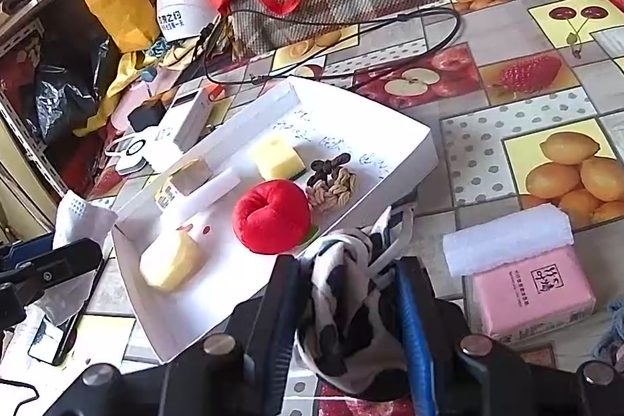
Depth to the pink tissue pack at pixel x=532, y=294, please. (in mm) 228mm
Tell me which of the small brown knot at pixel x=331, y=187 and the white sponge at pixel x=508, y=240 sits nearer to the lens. the white sponge
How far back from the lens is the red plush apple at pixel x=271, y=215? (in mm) 338mm
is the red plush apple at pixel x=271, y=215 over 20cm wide no
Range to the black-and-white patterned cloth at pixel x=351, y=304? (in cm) 11.4cm
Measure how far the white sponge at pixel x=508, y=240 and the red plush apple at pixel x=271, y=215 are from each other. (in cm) 19.0cm
